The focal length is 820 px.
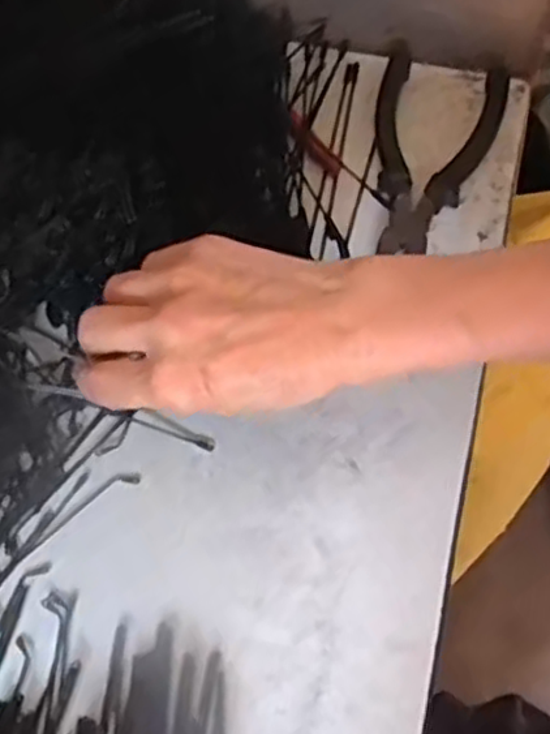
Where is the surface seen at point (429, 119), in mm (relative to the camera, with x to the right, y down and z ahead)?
(92, -147, 470)

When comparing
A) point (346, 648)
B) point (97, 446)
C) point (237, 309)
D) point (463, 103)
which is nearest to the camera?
point (237, 309)

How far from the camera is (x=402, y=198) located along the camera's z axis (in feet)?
1.433

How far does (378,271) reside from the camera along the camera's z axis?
320mm

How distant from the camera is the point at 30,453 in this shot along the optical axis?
1.293 ft

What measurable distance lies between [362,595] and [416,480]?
2.23 inches

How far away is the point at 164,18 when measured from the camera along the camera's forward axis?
447mm

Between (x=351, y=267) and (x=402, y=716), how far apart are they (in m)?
0.179

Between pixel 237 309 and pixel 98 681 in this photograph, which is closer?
pixel 237 309

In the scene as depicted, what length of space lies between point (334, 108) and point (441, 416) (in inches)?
8.14

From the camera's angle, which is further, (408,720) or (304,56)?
(304,56)

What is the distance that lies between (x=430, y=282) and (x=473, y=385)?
9.6cm

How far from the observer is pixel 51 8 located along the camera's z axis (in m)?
0.417

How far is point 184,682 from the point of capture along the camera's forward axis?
0.347 metres

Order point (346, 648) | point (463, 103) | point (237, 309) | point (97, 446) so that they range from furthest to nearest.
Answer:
1. point (463, 103)
2. point (97, 446)
3. point (346, 648)
4. point (237, 309)

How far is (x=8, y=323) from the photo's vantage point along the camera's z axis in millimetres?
387

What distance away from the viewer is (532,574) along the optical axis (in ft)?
3.488

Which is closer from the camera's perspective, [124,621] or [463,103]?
[124,621]

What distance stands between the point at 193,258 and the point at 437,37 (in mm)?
255

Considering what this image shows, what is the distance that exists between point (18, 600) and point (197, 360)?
141mm

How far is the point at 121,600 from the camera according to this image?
366mm

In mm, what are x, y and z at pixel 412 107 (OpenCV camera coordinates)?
(82, -155, 473)

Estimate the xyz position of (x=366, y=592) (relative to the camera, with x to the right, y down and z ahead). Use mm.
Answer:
(40, 96, 358)
